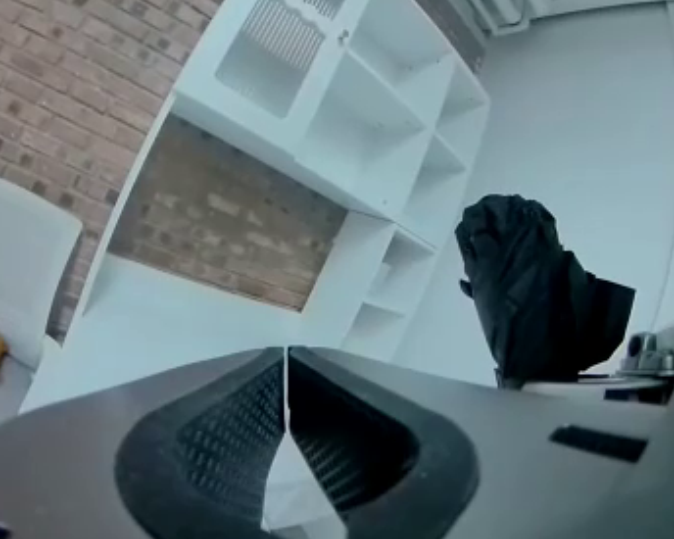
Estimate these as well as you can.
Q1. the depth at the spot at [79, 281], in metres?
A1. It's roughly 0.681 m from the lens.

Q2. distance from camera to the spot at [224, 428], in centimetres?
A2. Maybe 7.7 cm.

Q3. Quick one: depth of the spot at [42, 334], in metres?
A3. 0.544 m from the camera.

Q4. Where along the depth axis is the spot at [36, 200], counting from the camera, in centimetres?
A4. Roughly 51.7 cm from the viewpoint.

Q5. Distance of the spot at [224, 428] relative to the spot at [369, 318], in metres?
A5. Around 1.144 m.

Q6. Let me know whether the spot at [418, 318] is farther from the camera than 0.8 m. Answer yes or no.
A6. yes

